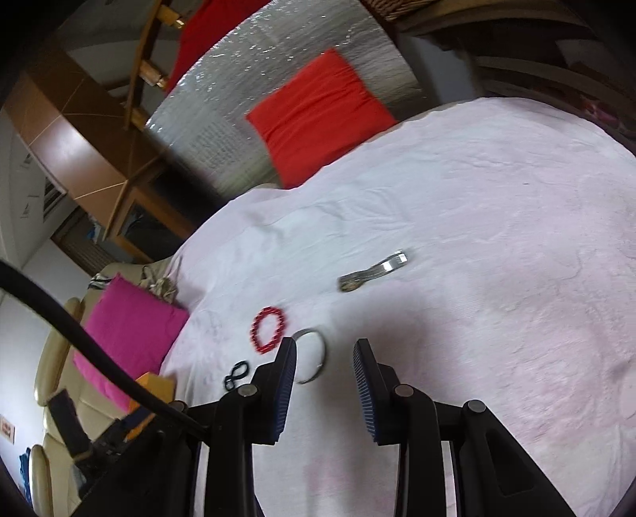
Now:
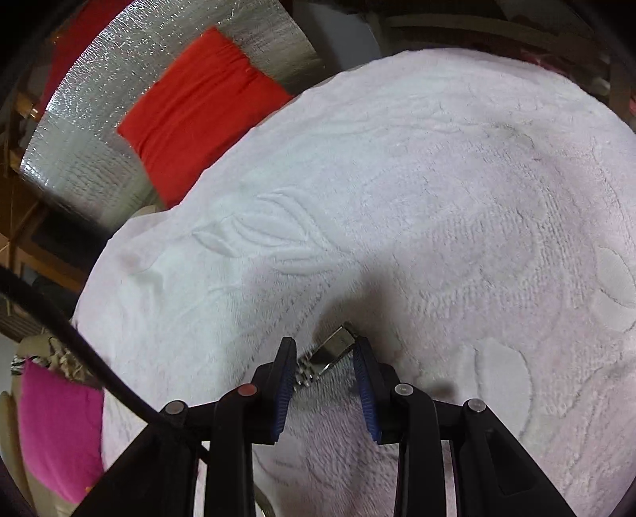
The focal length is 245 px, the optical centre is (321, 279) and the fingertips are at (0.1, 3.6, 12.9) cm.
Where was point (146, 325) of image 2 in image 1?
[263, 259]
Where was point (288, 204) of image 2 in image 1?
[384, 196]
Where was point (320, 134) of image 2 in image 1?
[412, 158]
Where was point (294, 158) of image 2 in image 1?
[393, 170]
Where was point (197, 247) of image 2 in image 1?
[320, 213]
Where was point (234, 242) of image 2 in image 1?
[348, 213]
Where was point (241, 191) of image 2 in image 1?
[355, 184]
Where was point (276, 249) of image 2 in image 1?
[374, 218]
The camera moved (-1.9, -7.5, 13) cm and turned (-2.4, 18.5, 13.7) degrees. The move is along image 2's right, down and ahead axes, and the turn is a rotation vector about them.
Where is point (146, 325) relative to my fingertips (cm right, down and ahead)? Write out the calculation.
Same point in image 1: (263, 259)
Lens distortion: too large to triangulate
Depth ~ 26.1 cm
Right of the camera ~ -23.3 cm
Down from the camera ~ 6.1 cm
Offset = (right, down, depth) - fingertips = (-23.3, 6.1, 26.1) - (0.1, 3.6, 12.9) = (-23.4, 2.5, 13.2) cm
Would the fingertips close on that exact spot? no
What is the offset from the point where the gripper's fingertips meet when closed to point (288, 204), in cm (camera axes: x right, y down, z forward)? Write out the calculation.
Same point in image 1: (384, 196)
Lens distortion: too large to triangulate
Depth ~ 19.9 cm
Right of the camera ~ -2.8 cm
Down from the camera ~ -6.4 cm
Offset = (right, down, depth) - fingertips = (-2.8, -6.4, 19.9) - (0.1, 3.6, 12.9) = (-2.9, -10.0, 7.0) cm
Would the fingertips close on that exact spot? no
